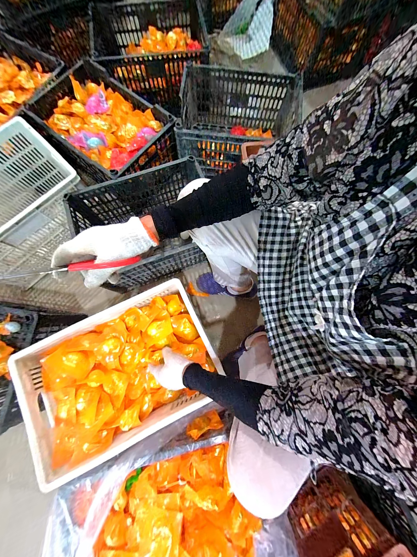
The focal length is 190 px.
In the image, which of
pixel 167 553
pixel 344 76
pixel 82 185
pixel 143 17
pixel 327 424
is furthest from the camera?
pixel 344 76

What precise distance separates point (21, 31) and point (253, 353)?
1665 millimetres

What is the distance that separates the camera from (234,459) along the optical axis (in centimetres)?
33.0

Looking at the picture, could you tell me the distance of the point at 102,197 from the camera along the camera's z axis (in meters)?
0.645

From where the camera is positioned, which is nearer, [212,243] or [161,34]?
[212,243]

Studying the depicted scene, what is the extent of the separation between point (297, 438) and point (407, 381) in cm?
15.3

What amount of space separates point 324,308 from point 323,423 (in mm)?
148

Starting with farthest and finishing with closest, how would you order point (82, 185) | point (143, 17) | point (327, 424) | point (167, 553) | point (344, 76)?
1. point (344, 76)
2. point (143, 17)
3. point (82, 185)
4. point (167, 553)
5. point (327, 424)

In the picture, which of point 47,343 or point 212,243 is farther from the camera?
point 47,343

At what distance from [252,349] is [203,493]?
13.34 inches

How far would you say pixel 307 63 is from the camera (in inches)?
34.00

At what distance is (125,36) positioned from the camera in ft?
2.828

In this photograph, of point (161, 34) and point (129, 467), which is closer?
point (129, 467)

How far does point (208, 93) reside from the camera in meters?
0.781

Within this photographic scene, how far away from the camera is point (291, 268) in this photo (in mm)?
431

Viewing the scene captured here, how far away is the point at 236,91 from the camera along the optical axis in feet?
2.494

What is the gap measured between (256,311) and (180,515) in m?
0.565

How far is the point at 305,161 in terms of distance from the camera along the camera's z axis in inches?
9.24

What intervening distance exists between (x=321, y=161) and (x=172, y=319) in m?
0.484

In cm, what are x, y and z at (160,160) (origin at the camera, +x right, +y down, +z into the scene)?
(-19.6, -47.6, 76.3)

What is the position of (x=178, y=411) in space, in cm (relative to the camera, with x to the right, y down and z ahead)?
(-7.3, 31.9, 45.5)

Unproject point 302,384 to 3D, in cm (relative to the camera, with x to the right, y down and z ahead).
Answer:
(14.3, 16.0, 28.8)

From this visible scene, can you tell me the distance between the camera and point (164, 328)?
53.4 centimetres
